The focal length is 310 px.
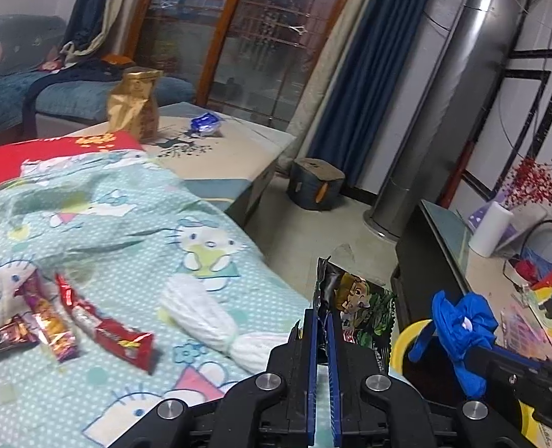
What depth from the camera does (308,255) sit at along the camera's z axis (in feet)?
4.80

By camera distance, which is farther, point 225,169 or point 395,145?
point 395,145

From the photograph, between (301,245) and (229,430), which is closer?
(229,430)

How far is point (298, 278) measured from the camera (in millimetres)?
1295

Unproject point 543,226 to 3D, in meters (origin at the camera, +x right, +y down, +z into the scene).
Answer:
(0.999, -0.010, 0.867)

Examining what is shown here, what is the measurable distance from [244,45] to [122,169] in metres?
2.18

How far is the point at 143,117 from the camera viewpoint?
3.021ft

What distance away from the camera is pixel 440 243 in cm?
98.1

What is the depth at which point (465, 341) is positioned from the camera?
162 mm

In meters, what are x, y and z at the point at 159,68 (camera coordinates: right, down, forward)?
(-1.039, -1.338, 2.337)

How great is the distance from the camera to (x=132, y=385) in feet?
0.61

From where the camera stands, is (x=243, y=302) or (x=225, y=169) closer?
(x=243, y=302)

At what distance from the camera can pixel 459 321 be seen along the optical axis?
0.563ft

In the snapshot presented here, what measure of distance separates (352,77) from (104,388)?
202.2 cm

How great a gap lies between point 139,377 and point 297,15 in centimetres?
248.8

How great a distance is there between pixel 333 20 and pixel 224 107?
109.1 cm

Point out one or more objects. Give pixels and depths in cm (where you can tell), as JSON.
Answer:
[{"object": "green snack bag", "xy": [355, 311], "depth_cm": 13.8}, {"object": "dark TV bench", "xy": [430, 256], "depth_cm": 102.0}, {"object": "orange-pink wrapper", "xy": [52, 329]}, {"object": "Hello Kitty cover", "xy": [68, 418]}, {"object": "white wad", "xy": [201, 315], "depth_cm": 23.2}, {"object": "red wrapper", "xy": [112, 329], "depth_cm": 20.8}]

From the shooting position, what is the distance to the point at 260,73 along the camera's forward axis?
2.25 metres
